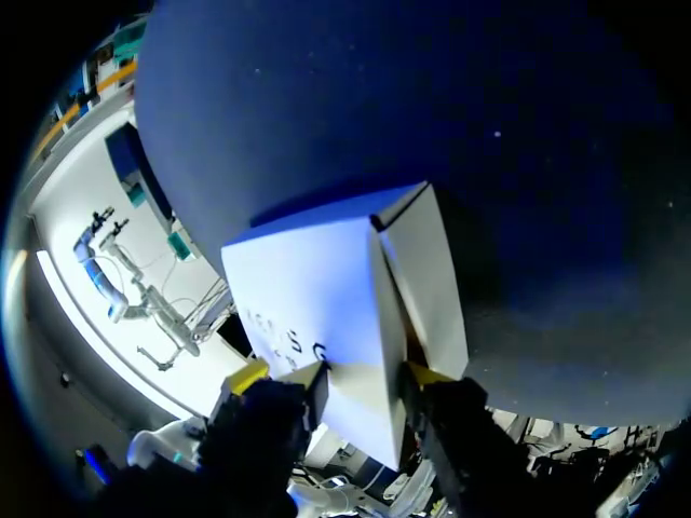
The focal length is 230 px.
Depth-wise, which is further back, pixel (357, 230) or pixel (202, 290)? pixel (202, 290)
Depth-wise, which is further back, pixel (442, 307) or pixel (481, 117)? pixel (442, 307)
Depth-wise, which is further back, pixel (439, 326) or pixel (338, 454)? pixel (338, 454)
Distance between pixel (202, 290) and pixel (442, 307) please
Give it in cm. about 322.3 centimeters
